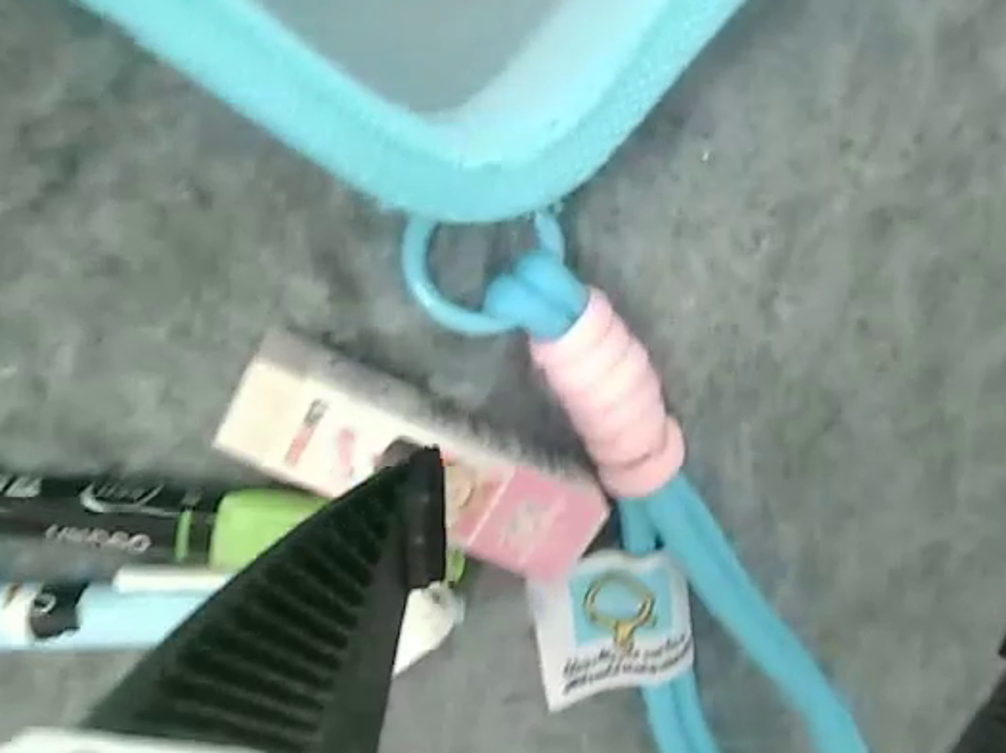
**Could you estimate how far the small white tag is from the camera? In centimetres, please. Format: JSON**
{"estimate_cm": 16.7}

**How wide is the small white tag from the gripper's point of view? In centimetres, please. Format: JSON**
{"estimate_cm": 3.0}

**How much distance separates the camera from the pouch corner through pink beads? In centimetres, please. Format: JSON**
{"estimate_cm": 14.1}

